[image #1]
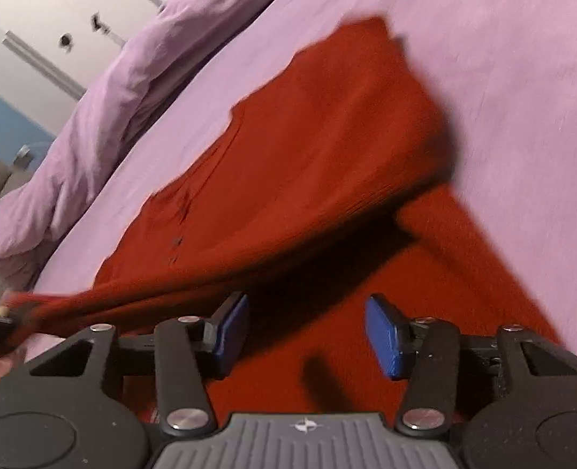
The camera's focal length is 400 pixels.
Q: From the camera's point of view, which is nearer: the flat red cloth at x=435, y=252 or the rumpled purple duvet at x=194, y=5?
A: The flat red cloth
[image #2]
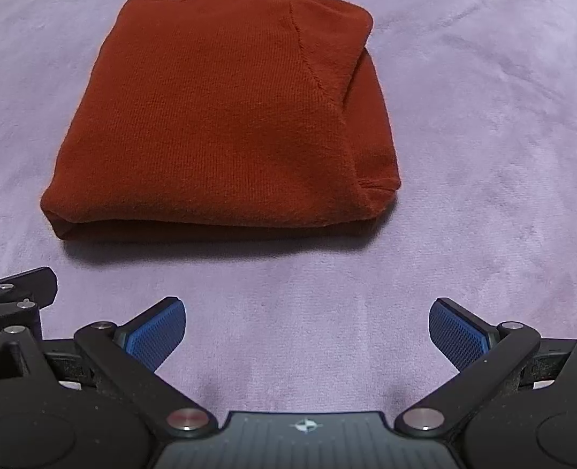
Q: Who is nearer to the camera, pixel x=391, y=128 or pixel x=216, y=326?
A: Pixel x=216, y=326
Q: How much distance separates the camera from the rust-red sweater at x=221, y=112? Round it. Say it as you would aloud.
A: Twenty-four centimetres
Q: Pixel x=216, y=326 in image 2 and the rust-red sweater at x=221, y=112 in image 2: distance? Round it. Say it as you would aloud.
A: Thirteen centimetres
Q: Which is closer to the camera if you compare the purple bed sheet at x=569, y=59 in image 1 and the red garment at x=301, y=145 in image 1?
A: The purple bed sheet
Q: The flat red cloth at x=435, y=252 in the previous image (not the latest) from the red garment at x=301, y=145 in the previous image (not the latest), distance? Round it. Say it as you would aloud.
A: Seventeen centimetres
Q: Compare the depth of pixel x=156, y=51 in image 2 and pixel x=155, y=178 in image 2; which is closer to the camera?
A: Pixel x=155, y=178 in image 2
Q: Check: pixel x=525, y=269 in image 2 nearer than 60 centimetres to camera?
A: Yes
